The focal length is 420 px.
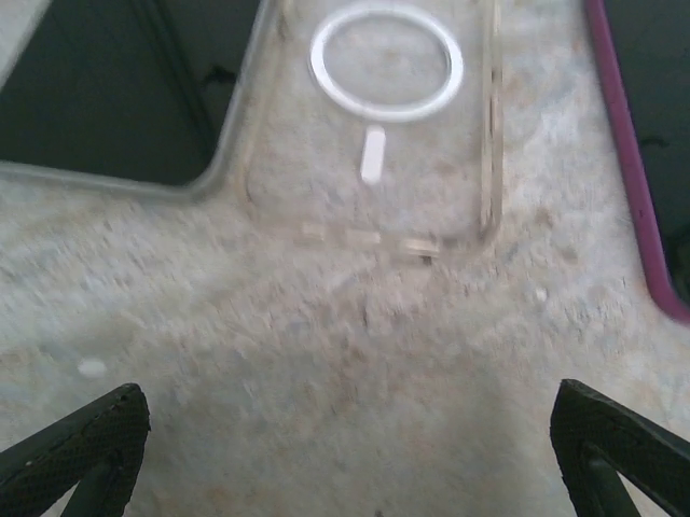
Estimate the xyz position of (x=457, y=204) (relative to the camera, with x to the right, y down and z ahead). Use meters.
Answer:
(0.035, -0.017, 0.129)

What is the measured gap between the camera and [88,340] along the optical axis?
0.350 ft

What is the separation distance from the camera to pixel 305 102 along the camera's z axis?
0.139 metres

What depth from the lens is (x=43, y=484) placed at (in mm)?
65

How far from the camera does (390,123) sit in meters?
0.139

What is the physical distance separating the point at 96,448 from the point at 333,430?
51mm

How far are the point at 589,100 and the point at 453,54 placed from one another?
2.03 inches

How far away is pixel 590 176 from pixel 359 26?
0.097 meters

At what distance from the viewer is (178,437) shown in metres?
0.100

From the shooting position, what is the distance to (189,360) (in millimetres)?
107

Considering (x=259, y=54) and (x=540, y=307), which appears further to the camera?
(x=259, y=54)

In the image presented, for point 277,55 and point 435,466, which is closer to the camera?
point 435,466

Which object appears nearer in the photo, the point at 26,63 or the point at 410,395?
the point at 410,395

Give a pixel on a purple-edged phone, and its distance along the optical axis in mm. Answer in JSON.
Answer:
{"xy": [647, 162], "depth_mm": 132}

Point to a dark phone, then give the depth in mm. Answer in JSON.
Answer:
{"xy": [108, 97], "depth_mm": 126}

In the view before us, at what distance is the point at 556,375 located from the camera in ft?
0.369

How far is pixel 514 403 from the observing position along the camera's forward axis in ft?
0.357

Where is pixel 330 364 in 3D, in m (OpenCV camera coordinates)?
(-0.003, 0.027, 0.109)

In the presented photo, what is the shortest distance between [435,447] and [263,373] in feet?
0.152
